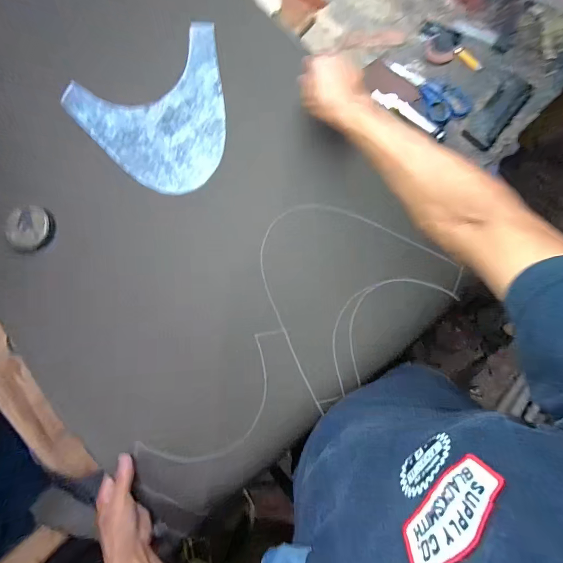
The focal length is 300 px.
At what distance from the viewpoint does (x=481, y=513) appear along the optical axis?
0.574ft

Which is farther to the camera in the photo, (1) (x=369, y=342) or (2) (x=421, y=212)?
(1) (x=369, y=342)

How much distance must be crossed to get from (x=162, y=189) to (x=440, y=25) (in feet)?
1.959

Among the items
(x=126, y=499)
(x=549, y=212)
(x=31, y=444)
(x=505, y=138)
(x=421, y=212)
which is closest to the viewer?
(x=421, y=212)

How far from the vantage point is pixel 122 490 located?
402 millimetres

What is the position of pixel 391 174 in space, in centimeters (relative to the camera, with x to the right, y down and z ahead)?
(13.0, -12.6, 35.5)

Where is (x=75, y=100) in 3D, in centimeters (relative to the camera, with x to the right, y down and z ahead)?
(-37.4, -32.9, 54.7)

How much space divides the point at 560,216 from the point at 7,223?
6.504ft

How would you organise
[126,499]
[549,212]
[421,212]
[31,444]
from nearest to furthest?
[421,212], [126,499], [31,444], [549,212]

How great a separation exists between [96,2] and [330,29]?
424 mm

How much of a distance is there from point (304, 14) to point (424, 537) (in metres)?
0.779

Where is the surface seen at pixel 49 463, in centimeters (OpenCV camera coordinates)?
(-38.7, 30.3, 50.2)

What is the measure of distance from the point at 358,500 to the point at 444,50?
73.1cm

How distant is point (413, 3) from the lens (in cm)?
57.7

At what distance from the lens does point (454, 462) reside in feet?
0.704

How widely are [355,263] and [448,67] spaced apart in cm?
40.2

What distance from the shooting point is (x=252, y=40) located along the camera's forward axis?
0.485m

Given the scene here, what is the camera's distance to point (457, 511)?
0.618 feet

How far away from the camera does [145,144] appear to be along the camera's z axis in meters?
0.546

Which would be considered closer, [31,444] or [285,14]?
[31,444]

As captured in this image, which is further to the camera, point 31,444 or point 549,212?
point 549,212

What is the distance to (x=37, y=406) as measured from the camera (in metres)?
0.506

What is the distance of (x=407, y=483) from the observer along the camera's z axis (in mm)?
247
